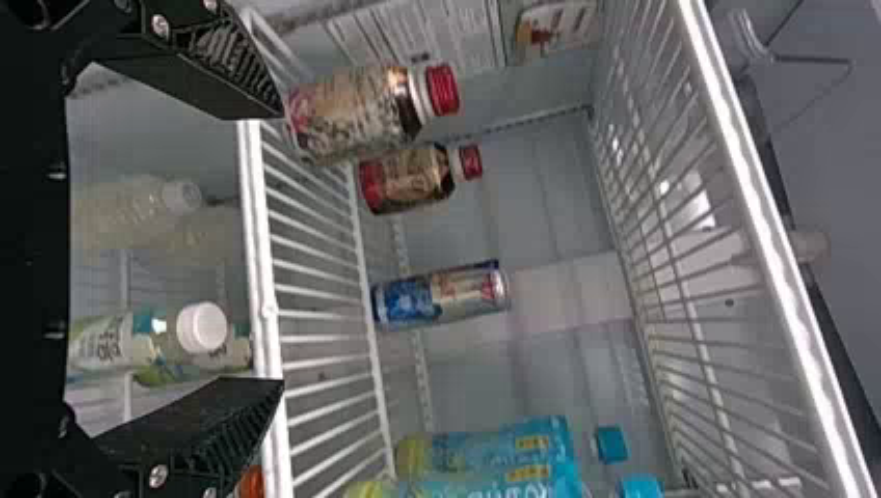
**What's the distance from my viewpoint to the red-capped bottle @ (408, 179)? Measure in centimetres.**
46

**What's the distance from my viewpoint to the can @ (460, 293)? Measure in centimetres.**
42

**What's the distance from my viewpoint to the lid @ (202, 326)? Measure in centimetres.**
36

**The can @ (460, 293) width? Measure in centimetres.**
5

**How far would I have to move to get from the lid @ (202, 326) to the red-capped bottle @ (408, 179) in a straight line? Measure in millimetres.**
230

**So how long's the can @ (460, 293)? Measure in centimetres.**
13

